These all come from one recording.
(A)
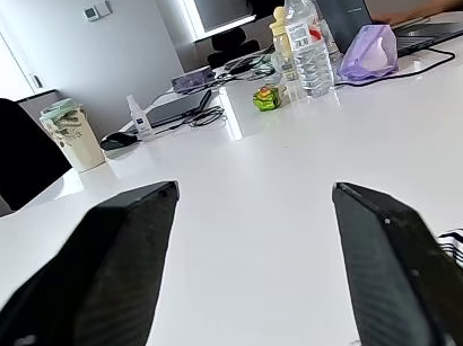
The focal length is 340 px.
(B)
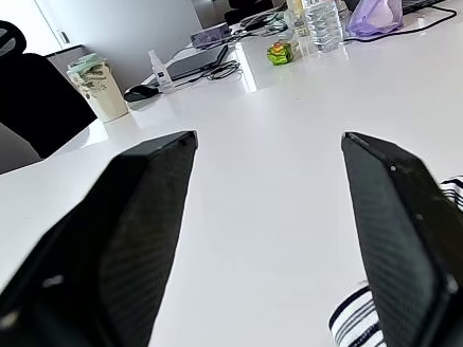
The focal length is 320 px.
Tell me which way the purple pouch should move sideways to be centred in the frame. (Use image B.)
left
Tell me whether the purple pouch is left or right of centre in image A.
right
